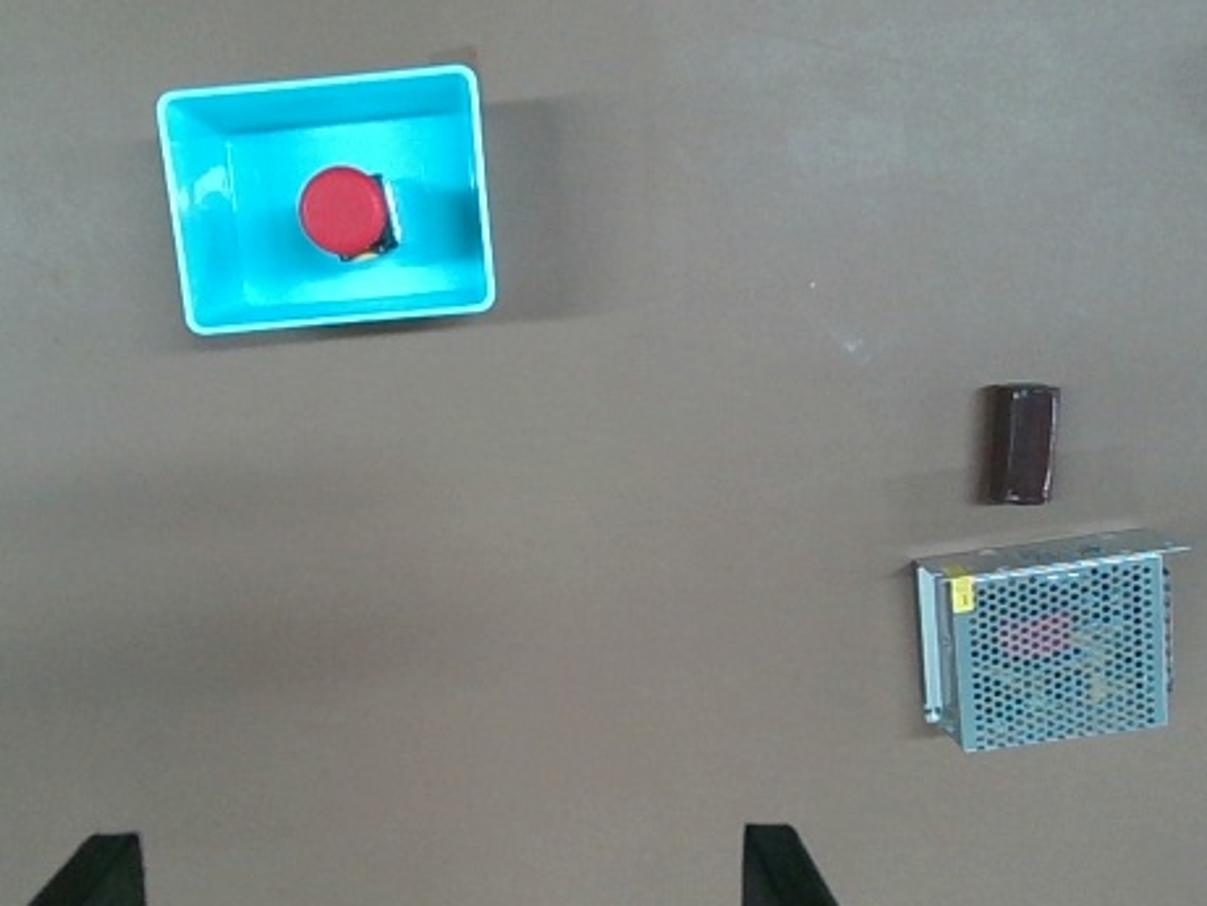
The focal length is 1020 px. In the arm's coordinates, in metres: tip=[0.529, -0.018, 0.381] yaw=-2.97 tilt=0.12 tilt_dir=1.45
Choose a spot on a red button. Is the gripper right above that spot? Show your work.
Red button: at (344, 202)
Going straight down, the gripper lands at: (518, 439)
Error right in the picture: about -0.073 m
Error up in the picture: about 0.121 m
Picture right, in the arm's axes = (cos(yaw), sin(yaw)) = (cos(-2.97), sin(-2.97)) = (-0.985, -0.171)
Picture up, in the arm's axes = (-sin(yaw), cos(yaw)) = (0.171, -0.985)
Move = error right * picture right + error up * picture up = -0.073 * (-0.985, -0.171) + 0.121 * (0.171, -0.985) = (0.093, -0.107) m
New position = tip + move = (0.529, -0.018) + (0.093, -0.107) = (0.622, -0.125) m
Length of the move = sqrt(0.093^2 + (-0.107)^2) = 0.142 m
Lined up (within 0.02 m)? 0.142 >= 0.02, so no
